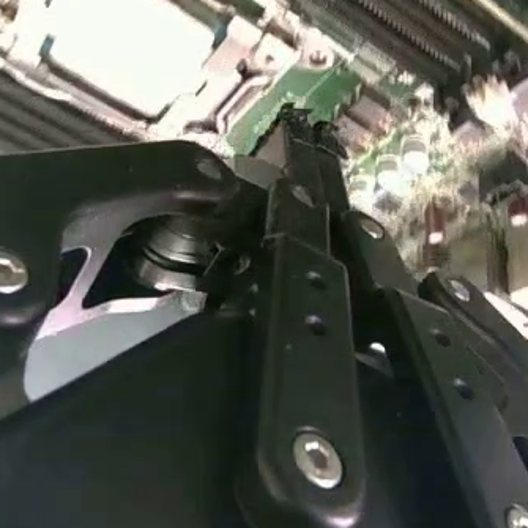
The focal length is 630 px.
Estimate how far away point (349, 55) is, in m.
0.18
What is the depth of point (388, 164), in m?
0.20
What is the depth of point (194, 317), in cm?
8.3
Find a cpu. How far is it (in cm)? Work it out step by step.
Pixel: (126, 33)
Edge pixels: (70, 6), (195, 82)
Apparent span = √((195 − 70)² + (82 − 6)²) = 146 px
Real span ≈ 4.1 cm
Depth = focal length × real span ÷ apparent span = 630 × 4.1 ÷ 146 = 17.7 cm
